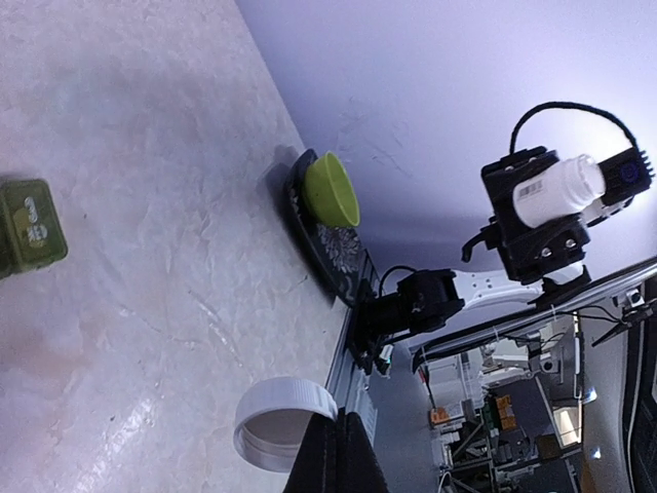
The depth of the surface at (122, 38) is 9.5 inches.
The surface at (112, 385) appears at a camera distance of 6.1 inches.
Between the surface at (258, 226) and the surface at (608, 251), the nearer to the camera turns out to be the surface at (258, 226).
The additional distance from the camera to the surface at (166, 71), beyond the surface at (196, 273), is 1.5 inches.
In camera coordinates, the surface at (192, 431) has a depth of 7.6 inches.
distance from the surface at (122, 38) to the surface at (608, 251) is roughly 36.6 inches
